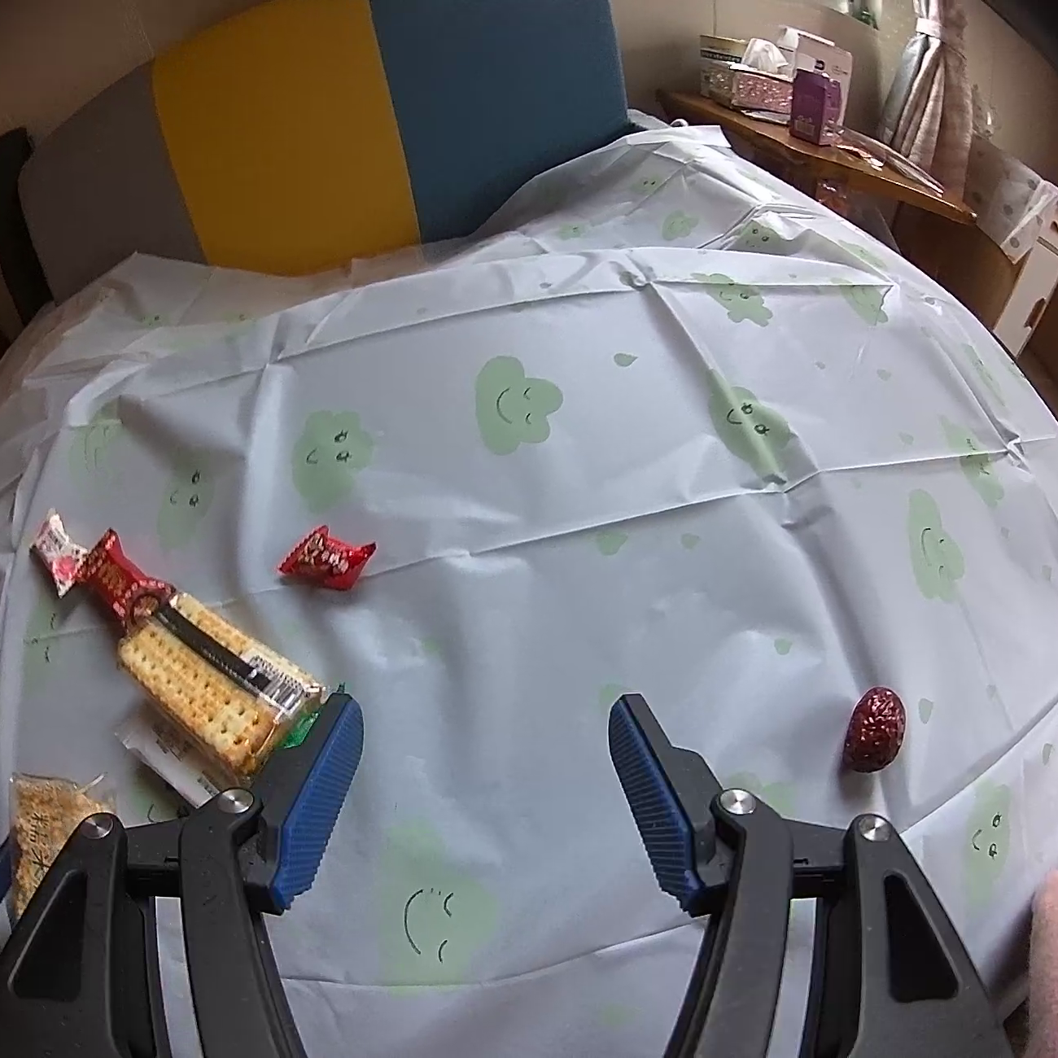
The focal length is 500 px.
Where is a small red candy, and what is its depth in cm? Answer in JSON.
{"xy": [321, 560], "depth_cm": 20.1}
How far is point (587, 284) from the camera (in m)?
0.283
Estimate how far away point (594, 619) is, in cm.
18.7
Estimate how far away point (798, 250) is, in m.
0.326
